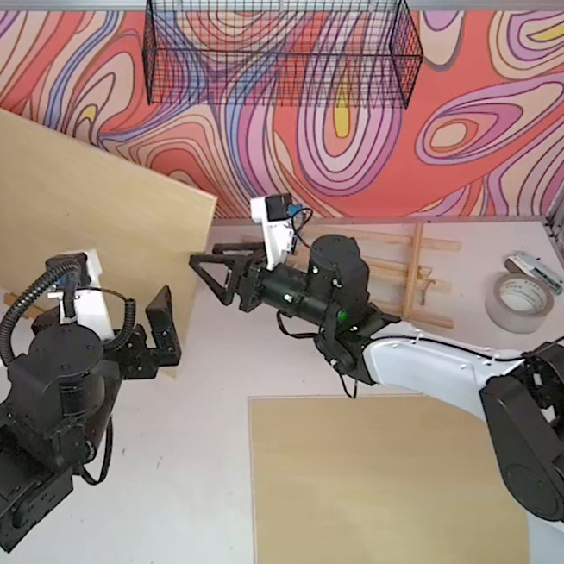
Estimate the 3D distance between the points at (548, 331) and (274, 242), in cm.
57.2
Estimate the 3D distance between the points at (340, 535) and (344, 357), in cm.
28.3
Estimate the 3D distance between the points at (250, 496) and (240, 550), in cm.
7.5
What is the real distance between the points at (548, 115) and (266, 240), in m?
0.64
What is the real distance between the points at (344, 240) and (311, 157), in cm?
46.4
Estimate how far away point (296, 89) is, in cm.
105.6
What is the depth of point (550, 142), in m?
1.14
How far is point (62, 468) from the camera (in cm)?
50.6
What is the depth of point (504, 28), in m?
0.98
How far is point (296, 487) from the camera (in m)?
0.89
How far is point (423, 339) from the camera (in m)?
0.66
